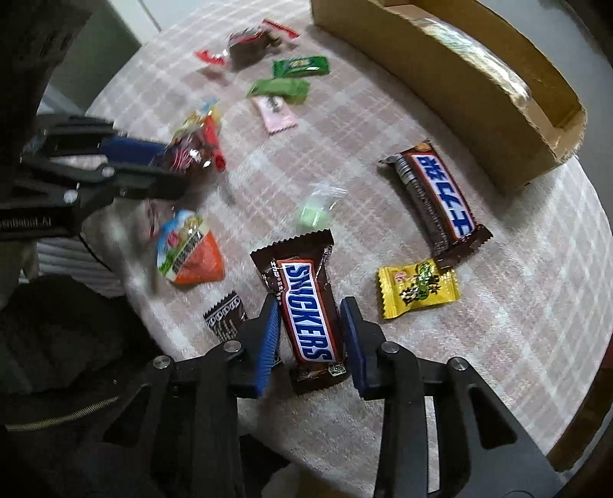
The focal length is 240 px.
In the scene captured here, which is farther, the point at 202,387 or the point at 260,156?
the point at 260,156

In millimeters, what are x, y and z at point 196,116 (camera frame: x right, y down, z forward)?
(-73, -83, 128)

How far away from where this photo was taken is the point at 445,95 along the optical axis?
116 millimetres

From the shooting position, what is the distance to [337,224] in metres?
0.130

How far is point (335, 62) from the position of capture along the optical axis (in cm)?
15.7

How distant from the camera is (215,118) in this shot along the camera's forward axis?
0.452 ft

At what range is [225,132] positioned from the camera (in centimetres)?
14.8

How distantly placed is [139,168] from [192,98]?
0.111 metres

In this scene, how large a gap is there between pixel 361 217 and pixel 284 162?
0.058 metres

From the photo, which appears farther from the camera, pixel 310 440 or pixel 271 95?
pixel 271 95

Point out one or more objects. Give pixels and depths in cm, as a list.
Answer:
- small black packet (226, 318): 12.2 cm
- yellow candy (418, 287): 11.1 cm
- orange pack (192, 253): 11.9 cm

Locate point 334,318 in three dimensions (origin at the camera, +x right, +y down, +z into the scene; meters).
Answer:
(0.012, 0.034, 0.103)

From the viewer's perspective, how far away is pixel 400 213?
13.0 centimetres

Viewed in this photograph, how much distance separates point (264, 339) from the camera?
0.080 meters

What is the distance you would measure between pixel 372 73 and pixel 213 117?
0.423 ft

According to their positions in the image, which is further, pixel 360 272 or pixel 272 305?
pixel 360 272

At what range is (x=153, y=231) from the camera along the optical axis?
13.8cm

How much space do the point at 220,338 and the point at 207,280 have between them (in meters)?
0.034
